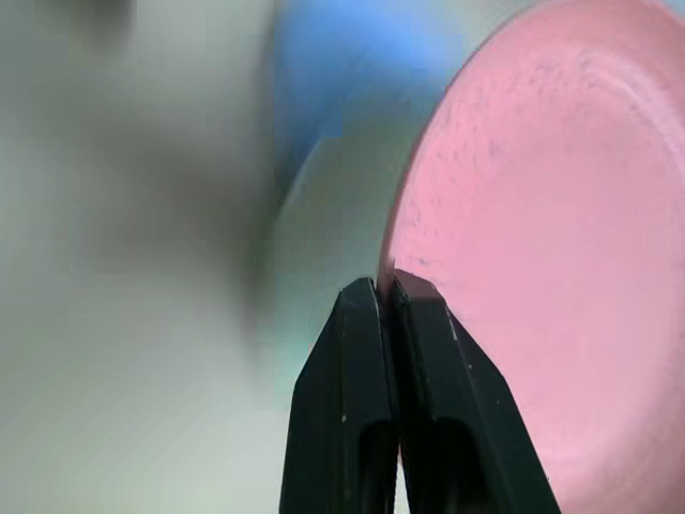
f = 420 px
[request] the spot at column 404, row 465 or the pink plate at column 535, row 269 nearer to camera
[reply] The spot at column 404, row 465.
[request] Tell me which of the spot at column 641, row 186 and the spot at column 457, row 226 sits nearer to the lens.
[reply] The spot at column 457, row 226.
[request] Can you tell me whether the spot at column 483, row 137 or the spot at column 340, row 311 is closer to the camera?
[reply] The spot at column 340, row 311.
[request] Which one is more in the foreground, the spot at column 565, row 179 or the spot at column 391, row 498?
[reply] The spot at column 391, row 498.
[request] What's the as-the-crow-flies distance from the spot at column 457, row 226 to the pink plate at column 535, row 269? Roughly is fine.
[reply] 0.03 m.
